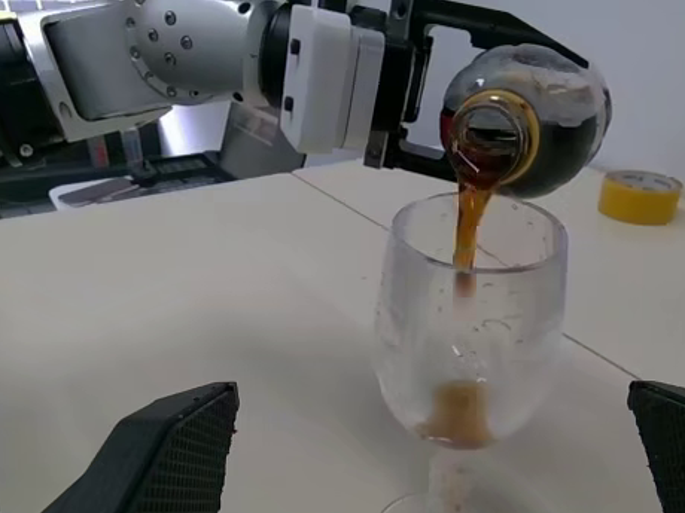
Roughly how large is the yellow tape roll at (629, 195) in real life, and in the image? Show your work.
Actual size ~ 8.1 cm
Edge pixels: (602, 191), (677, 204)
Size in the image = sqrt((677 - 602)**2 + (204 - 191)**2) = 76 px
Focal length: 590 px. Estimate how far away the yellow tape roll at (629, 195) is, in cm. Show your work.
Depth = focal length * actual size / size in the image = 590 * 8.1 / 76 = 62.9 cm
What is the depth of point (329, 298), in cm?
50.2
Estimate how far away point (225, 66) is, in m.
0.257
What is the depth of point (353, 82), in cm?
21.3
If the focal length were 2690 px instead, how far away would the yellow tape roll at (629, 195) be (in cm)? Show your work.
Depth = focal length * actual size / size in the image = 2690 * 8.1 / 76 = 286.7 cm
